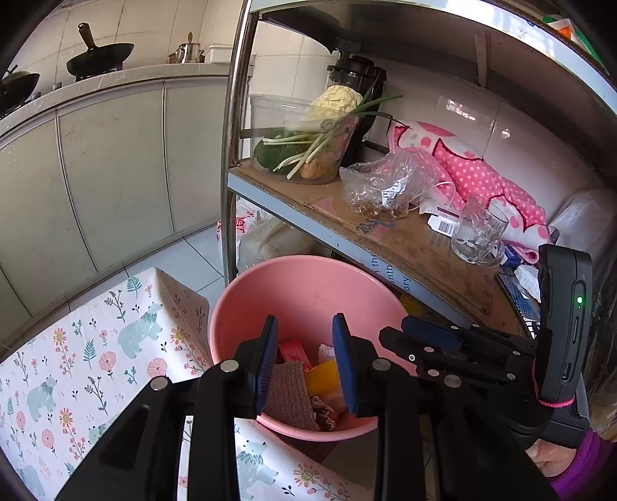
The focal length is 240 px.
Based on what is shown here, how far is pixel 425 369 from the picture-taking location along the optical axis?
12.1cm

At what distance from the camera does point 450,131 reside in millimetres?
471

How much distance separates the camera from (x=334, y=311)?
0.363m

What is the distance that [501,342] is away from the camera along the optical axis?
133 millimetres

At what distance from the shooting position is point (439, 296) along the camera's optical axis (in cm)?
28.5

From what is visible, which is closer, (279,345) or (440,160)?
(279,345)

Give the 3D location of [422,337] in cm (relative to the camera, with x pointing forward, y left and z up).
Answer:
(18.0, -9.9, -6.5)

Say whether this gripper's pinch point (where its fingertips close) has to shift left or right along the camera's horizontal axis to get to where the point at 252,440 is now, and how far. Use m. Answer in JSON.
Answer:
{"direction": "left", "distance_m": 0.043}

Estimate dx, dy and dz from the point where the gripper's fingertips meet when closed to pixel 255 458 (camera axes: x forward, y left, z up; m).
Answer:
(0.005, 0.040, -0.119)

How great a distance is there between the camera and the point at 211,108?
0.736 m

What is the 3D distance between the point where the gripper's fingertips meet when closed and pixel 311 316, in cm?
25.2

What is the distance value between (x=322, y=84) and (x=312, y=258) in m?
0.663

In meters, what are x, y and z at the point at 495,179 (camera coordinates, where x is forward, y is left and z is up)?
(0.387, -0.422, 0.186)

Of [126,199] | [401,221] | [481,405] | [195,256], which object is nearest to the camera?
[481,405]

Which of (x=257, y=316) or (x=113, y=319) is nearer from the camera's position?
(x=113, y=319)

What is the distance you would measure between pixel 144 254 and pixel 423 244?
40.68 inches

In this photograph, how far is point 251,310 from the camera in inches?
11.70

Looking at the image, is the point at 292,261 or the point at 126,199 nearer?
the point at 292,261

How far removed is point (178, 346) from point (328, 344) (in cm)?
26.9

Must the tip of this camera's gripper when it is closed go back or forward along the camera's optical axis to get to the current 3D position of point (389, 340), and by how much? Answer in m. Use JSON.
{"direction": "forward", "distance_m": 0.040}

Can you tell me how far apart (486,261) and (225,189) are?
0.529 meters

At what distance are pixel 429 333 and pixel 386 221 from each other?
0.766 feet

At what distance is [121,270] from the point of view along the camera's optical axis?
0.789 metres

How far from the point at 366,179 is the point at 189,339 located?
313 millimetres

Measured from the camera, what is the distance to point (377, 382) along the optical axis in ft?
0.237

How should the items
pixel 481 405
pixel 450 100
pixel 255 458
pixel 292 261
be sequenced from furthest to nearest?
pixel 450 100
pixel 292 261
pixel 255 458
pixel 481 405

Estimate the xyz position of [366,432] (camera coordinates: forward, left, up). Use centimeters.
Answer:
(16.1, -5.0, -14.6)
